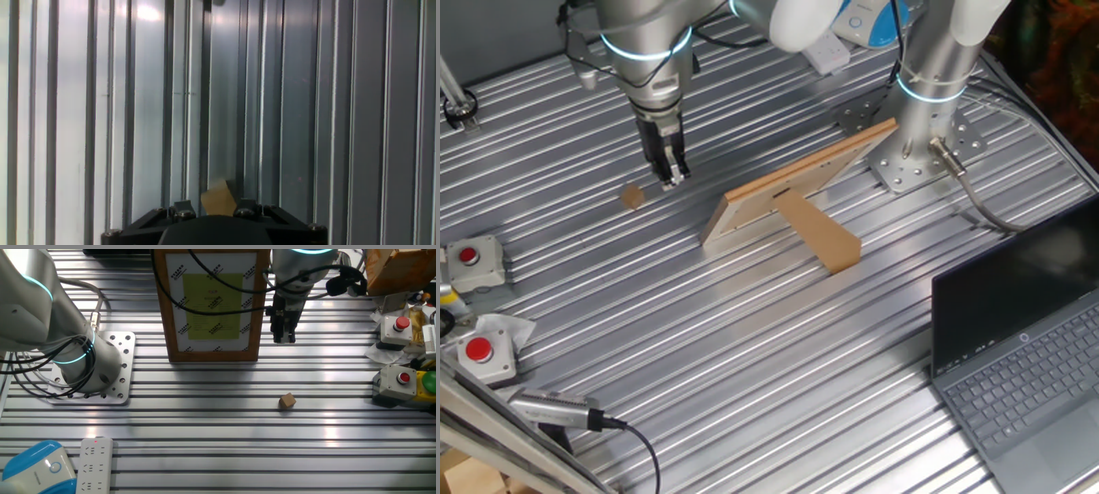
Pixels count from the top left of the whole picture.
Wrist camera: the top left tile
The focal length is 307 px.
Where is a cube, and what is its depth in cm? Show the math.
Pixel: (218, 199)
Endpoints: (204, 208), (232, 194)
Size in pixels = sqrt((232 - 204)**2 + (208 - 194)**2) = 31 px
Real size ~ 3.1 cm
Distance = focal length * real size / size in pixels = 307 * 3.1 / 31 = 30.7 cm
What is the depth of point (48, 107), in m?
0.324
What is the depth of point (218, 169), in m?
0.333
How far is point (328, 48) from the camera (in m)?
0.336
